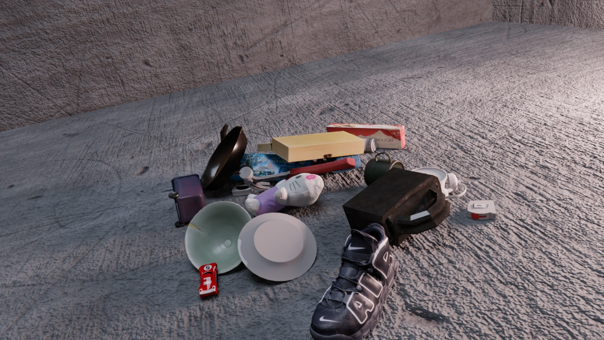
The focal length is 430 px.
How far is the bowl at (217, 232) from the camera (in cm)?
101.3
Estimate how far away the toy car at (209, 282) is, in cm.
91.6
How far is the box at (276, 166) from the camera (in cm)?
137.0
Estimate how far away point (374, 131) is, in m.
1.446
